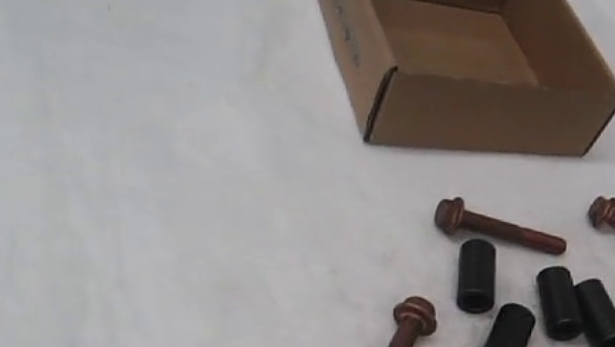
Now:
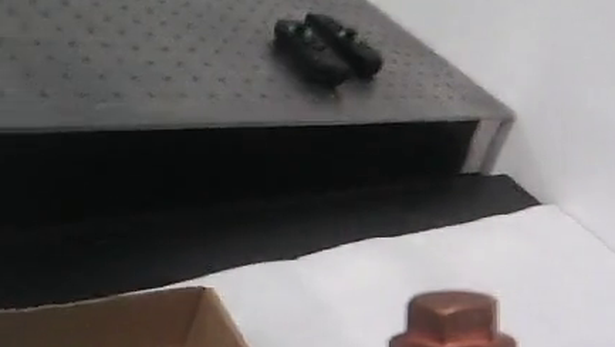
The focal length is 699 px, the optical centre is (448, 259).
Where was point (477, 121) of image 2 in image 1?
out of view
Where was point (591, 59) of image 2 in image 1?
out of view
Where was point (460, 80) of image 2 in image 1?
out of view
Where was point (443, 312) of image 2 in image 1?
moved
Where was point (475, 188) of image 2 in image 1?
out of view
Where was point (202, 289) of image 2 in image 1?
out of view
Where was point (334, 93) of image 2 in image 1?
out of view
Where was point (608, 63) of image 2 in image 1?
out of view
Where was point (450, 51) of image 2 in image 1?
out of view
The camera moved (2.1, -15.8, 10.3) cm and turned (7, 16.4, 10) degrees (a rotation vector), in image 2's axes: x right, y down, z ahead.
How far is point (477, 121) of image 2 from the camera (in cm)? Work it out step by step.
Match in image 1: out of view, so can't triangulate
Depth ~ 73.7 cm
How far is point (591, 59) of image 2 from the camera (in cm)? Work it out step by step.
Match in image 1: out of view, so can't triangulate
Depth ~ 70.1 cm
